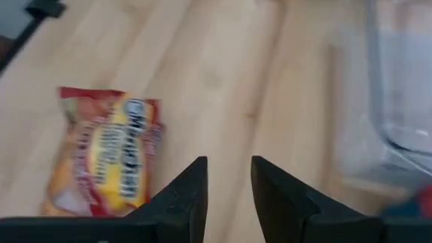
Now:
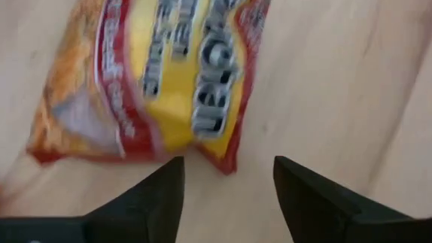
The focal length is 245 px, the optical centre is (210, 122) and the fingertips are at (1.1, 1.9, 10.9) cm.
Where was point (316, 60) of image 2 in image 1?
[196, 147]
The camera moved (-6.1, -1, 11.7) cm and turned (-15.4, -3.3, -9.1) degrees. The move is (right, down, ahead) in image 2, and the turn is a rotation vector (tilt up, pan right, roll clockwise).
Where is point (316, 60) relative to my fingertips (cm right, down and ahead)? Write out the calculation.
Match in image 1: (196, 147)
Lens distortion: small
Without the rotation = (196, 147) rotated by (15.4, 3.3, 9.1) degrees = (212, 80)
Disparity in x = 212 - 316 = -104 px
Pixels from centre = 212 - 210 = 2 px
Depth = (focal length × move right - pixels from centre × move ahead) / disparity = (245 × (-6.1) - 2 × 11.7) / (-104) = (-1494.5 - 23.4) / (-104) = -1517.9 / (-104) = 14.6 cm
Right of the camera = (x - centre x) × depth / focal length = (316 - 210) × 14.6 / 245 = 6.3 cm
Down from the camera = (y - centre y) × depth / focal length = (60 - 122) × 14.6 / 245 = -3.7 cm
From the fingertips = (right, down, depth) - fingertips = (6.3, -3.7, 14.6) - (1.1, 1.9, 10.9) = (5.2, -5.6, 3.7) cm
Would the fingertips close on that exact spot? no
